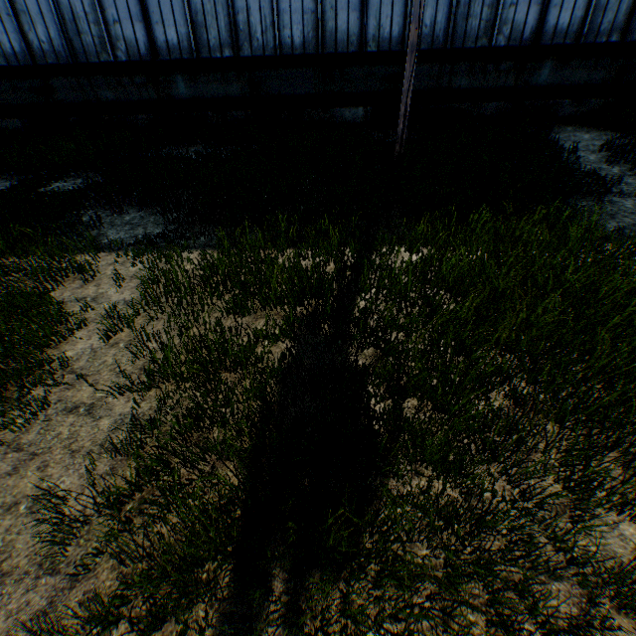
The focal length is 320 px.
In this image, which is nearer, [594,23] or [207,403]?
[207,403]

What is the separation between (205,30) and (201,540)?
47.1ft

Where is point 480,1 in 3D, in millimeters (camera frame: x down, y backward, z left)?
(-10171, -10219, -5221)

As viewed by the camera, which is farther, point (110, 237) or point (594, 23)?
point (594, 23)

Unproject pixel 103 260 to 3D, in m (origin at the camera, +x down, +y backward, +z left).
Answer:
(-1.07, -5.96, 4.01)

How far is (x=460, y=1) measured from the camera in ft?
33.6

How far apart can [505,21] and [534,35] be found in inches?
43.9

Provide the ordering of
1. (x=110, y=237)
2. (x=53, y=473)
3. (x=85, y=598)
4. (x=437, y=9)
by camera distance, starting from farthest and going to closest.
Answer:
(x=437, y=9), (x=110, y=237), (x=53, y=473), (x=85, y=598)

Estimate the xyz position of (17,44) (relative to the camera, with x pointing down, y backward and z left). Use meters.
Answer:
(-9.45, -10.98, 10.38)

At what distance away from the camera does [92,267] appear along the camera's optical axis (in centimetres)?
539

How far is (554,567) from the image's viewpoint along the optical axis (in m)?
2.30

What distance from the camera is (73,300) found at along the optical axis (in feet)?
16.8

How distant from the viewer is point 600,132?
10773mm

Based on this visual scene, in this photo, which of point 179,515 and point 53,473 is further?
point 53,473

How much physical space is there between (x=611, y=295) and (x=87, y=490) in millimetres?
6565

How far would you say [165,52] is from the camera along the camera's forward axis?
11.0m

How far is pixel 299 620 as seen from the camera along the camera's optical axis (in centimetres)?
234

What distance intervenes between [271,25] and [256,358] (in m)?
12.2

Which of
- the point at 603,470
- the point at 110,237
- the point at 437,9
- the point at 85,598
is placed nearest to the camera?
the point at 85,598

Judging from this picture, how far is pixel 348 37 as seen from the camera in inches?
422

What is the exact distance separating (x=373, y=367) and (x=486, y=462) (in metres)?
1.47

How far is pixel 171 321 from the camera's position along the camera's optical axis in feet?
14.5

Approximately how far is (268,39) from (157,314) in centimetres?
1126
